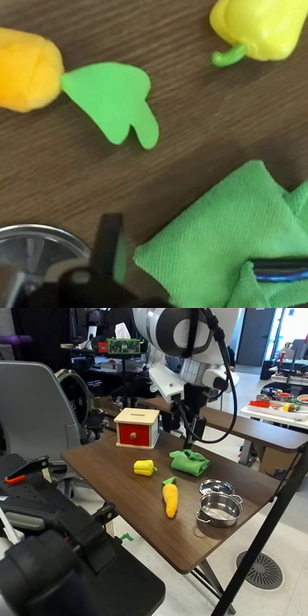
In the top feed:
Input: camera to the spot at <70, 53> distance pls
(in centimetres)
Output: 26.8 cm
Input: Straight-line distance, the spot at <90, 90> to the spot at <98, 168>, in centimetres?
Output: 5.7 cm
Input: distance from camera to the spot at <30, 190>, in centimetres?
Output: 27.8 cm
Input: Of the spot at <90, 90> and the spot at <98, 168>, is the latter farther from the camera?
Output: yep
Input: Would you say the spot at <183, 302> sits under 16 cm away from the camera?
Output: nope
